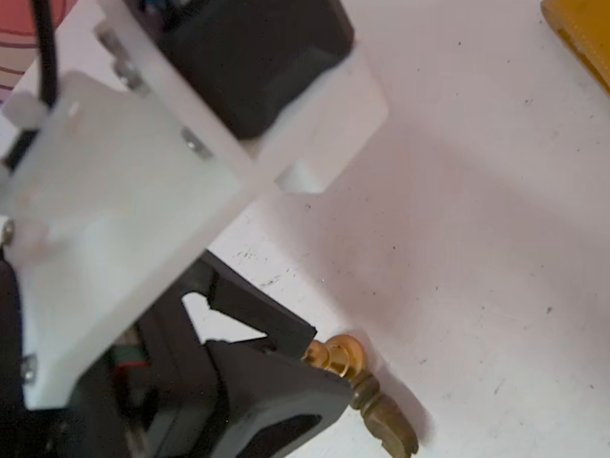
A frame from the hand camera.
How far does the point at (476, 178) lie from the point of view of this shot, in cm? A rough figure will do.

24 cm.

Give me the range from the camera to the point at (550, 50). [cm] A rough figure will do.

24 cm.

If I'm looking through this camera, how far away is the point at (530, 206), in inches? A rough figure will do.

9 in.

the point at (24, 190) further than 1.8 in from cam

Yes.

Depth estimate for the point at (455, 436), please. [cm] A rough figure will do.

21 cm.

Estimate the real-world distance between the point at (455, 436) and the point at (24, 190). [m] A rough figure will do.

0.18 m.

